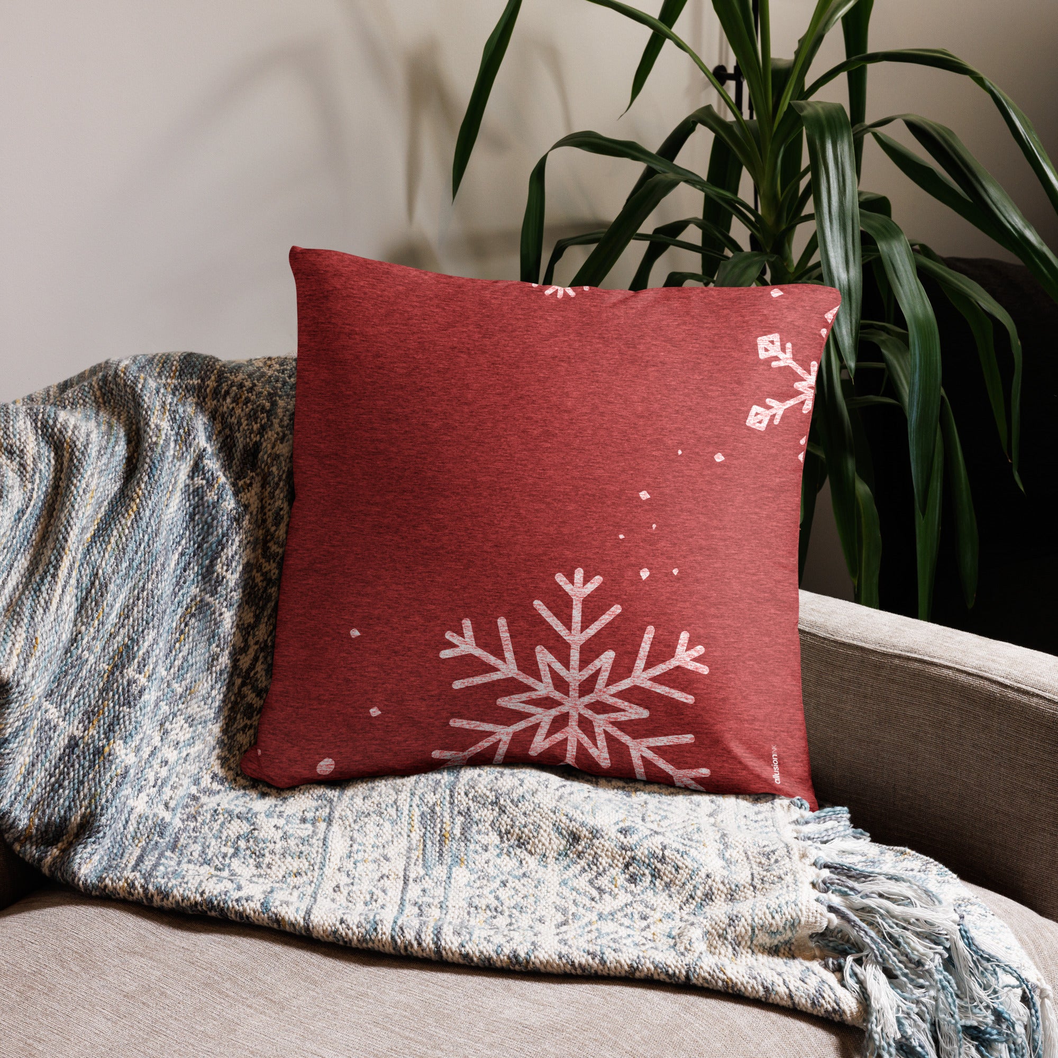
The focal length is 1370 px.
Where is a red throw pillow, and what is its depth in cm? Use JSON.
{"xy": [543, 531], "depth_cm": 113.1}
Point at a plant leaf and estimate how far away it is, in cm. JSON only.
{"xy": [917, 346], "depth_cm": 134.2}
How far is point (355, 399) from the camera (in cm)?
117.0
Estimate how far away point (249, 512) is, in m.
1.254
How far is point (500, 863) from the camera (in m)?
1.087
